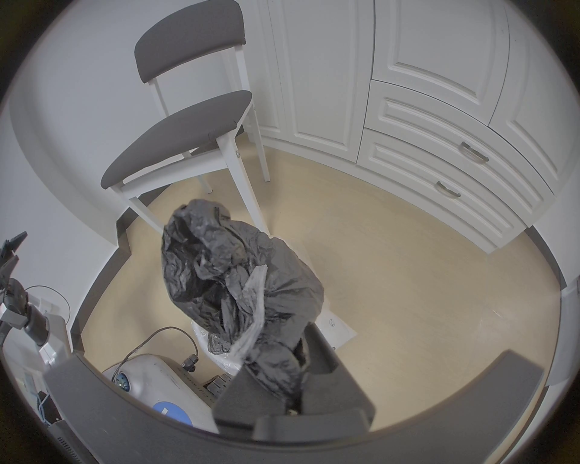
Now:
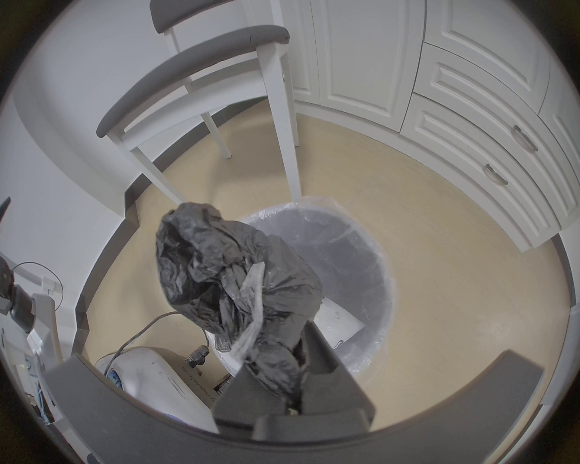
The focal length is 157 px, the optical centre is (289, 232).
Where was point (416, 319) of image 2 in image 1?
[373, 325]
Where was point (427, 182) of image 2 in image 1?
[383, 204]
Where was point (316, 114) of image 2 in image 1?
[286, 149]
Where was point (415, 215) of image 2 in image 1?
[369, 236]
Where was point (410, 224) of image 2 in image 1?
[364, 245]
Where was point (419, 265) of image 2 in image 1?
[372, 279]
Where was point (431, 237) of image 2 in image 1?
[384, 254]
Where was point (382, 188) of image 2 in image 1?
[340, 215]
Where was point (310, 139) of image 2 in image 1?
[280, 174]
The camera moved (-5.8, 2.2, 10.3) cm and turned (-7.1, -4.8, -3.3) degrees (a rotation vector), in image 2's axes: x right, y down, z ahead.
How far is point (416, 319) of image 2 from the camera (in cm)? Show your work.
In image 1: (373, 325)
Lens distortion: too large to triangulate
Estimated depth ≈ 30.3 cm
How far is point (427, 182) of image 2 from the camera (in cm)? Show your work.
In image 1: (383, 204)
Lens distortion: too large to triangulate
Estimated depth ≈ 46.5 cm
